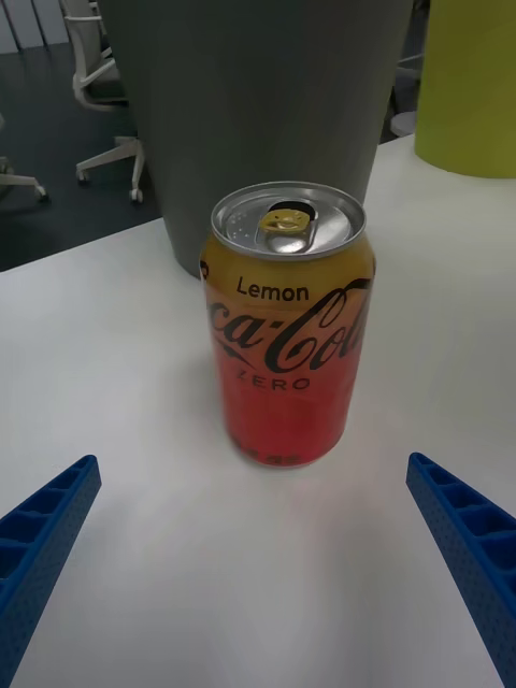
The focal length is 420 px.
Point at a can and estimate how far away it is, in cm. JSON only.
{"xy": [288, 334], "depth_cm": 14.1}
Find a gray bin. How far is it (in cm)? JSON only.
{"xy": [259, 97], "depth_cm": 21.6}
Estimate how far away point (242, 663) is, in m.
0.152
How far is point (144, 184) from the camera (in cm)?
211.3
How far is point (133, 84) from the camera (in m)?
0.237
